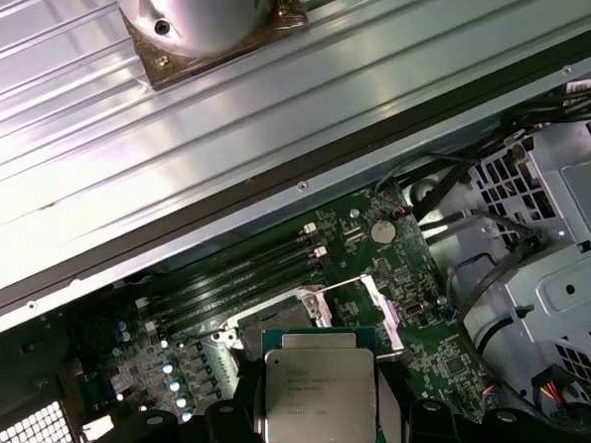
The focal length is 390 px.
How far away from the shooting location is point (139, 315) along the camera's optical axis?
319 mm

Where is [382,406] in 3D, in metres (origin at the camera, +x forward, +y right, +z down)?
(0.131, 0.029, 0.062)

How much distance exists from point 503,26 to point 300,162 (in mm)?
305

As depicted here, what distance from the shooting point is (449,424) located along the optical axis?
0.324 ft

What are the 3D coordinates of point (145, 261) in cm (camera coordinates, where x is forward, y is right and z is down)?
(18.1, -6.9, 1.9)

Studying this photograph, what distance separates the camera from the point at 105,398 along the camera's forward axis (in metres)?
0.318

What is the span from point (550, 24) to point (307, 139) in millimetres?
253

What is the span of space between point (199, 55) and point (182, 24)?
0.035m

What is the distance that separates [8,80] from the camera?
37.8 centimetres

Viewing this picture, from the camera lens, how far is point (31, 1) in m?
0.384

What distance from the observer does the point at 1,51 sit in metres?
0.381

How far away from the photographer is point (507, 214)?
1.008 feet

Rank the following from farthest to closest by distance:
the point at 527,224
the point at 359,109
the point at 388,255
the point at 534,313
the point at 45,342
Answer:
the point at 359,109
the point at 388,255
the point at 527,224
the point at 45,342
the point at 534,313

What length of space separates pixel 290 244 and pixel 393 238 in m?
0.086

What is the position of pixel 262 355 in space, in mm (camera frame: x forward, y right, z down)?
(149, -13, 51)

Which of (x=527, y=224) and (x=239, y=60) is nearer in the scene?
(x=527, y=224)

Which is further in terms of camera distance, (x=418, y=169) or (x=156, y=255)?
(x=418, y=169)

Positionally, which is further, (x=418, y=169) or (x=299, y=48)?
(x=299, y=48)

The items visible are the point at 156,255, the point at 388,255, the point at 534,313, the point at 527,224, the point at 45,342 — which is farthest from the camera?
the point at 388,255

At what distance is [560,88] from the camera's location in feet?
0.821

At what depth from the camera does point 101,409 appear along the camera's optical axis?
309 millimetres

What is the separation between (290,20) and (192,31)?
0.090 m

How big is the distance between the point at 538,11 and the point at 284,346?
40.0cm
